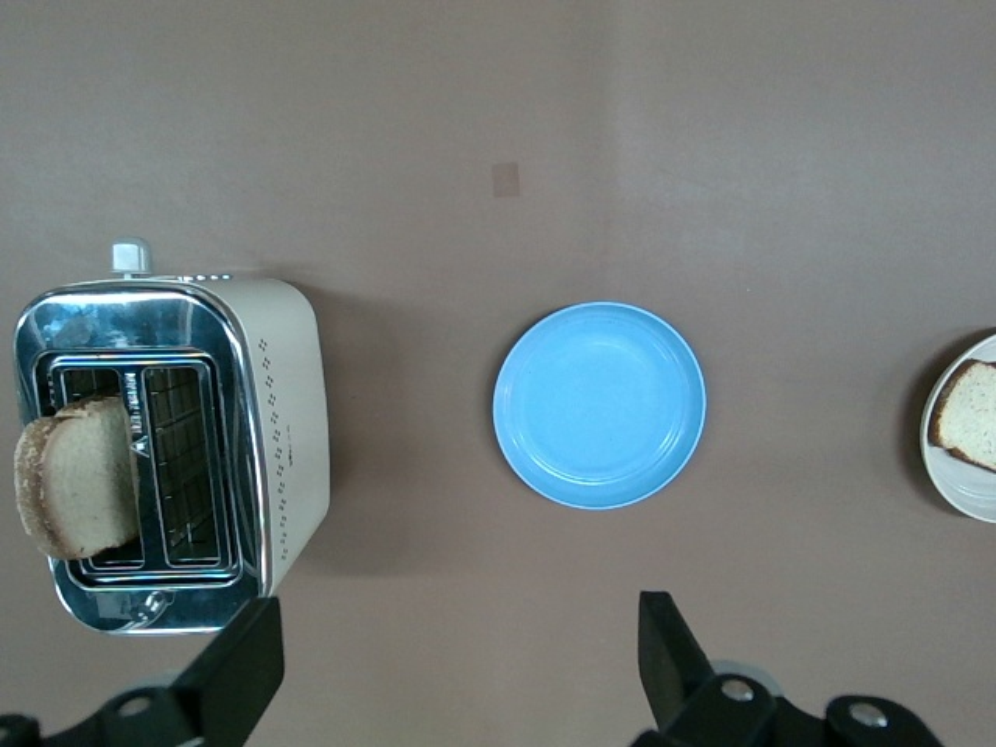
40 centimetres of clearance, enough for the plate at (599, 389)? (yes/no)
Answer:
Yes
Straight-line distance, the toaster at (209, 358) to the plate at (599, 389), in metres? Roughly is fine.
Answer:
Somewhere around 0.34 metres.
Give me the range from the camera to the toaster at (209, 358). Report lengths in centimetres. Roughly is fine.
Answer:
Looks like 39 centimetres.
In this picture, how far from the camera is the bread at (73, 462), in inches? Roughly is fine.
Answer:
15 inches.
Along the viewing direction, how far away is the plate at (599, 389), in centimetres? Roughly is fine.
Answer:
58 centimetres, roughly.
